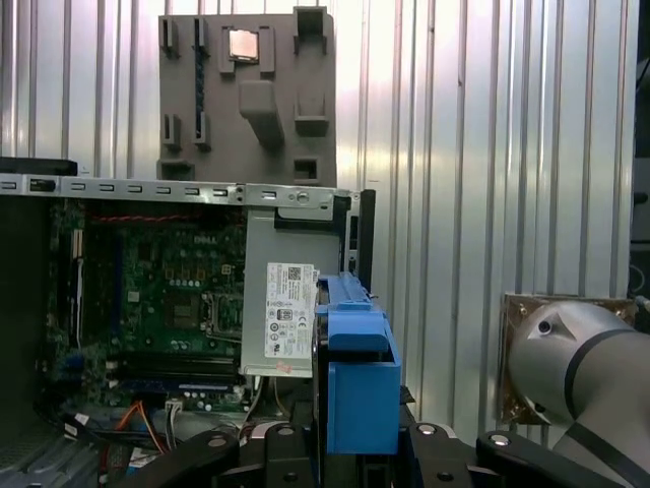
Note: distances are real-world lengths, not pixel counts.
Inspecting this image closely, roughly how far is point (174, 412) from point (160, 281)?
5.77 inches

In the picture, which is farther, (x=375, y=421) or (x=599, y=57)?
(x=599, y=57)

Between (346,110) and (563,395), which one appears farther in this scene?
(346,110)

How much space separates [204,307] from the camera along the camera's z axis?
467 mm

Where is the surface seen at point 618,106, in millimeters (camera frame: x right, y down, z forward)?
(368, -177, 496)

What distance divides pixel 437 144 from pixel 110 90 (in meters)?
0.403

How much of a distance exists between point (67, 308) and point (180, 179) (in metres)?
0.198

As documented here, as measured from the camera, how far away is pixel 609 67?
496 mm

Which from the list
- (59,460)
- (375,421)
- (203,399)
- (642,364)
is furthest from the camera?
(203,399)

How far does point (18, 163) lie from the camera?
338 millimetres

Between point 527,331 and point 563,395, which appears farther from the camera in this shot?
point 527,331

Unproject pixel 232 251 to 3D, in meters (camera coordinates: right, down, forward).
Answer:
(-0.105, 0.003, 0.468)

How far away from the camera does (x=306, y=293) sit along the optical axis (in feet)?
1.086

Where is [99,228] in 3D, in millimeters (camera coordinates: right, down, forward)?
(-233, -21, 416)

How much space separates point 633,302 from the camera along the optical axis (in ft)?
1.582

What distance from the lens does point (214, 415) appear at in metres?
0.475

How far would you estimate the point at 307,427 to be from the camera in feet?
0.388

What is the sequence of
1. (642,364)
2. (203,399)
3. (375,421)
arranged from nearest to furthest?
(375,421) → (642,364) → (203,399)

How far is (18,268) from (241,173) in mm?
254

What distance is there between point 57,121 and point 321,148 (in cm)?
32.2

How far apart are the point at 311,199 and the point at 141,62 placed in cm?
32.8

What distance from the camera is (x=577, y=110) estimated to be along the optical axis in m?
0.495

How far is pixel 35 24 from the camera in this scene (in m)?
0.481
